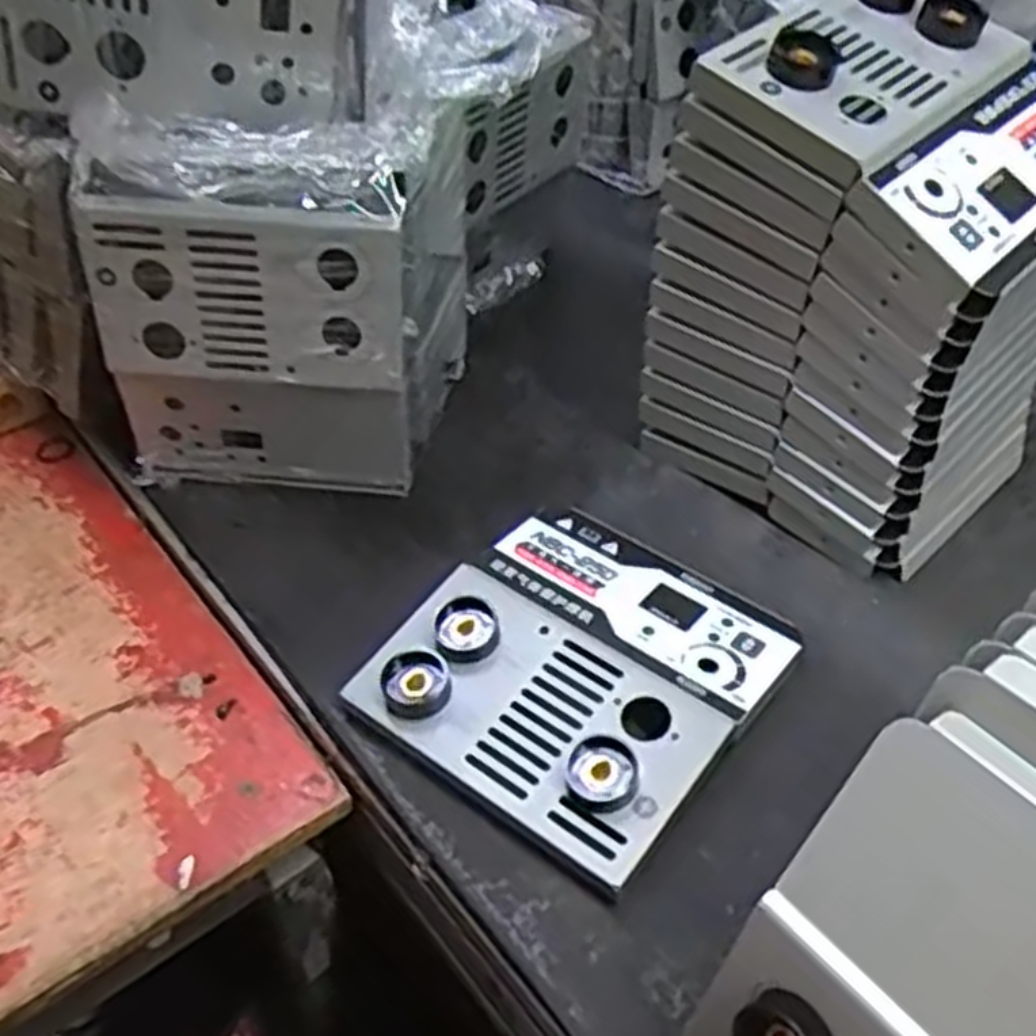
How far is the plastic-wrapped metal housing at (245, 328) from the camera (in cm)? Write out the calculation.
Edges: (87, 290), (466, 290)
Physical size ≈ 20.2 cm
Size in pixels = 466 - 87 = 379 px
Focal length ≈ 1060 px
Distance from the camera = focal length × physical size / size in pixels = 1060 × 20.2 / 379 = 56.5 cm
